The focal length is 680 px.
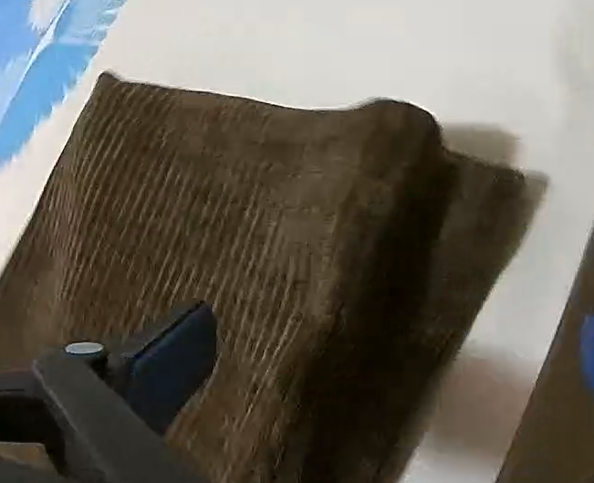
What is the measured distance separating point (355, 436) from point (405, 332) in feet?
0.101

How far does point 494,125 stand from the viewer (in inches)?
7.56

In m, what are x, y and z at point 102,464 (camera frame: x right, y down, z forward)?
(-0.022, 0.025, 0.071)

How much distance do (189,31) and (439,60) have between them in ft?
0.624

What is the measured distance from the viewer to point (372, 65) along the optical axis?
24.4 cm

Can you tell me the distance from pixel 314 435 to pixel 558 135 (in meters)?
0.104

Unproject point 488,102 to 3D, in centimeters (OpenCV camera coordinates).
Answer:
(5.8, -4.2, 19.8)

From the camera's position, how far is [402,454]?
0.166m

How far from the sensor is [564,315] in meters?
0.152

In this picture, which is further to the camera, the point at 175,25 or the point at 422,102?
the point at 175,25

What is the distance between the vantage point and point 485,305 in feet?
0.549

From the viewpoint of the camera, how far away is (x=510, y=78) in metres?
0.195

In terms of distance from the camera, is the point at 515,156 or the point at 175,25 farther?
the point at 175,25

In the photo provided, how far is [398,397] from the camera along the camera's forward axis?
0.172 meters

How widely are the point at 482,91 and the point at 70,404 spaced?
0.161 m

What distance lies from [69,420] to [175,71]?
0.976 feet

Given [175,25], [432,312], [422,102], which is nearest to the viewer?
[432,312]

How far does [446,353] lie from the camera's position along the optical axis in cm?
16.9

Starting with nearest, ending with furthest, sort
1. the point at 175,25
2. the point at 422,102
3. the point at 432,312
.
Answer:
1. the point at 432,312
2. the point at 422,102
3. the point at 175,25

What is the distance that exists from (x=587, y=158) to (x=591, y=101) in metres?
0.019

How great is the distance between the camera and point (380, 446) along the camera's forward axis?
16.9 centimetres

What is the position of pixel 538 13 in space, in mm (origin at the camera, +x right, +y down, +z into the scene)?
(76, -72, 199)
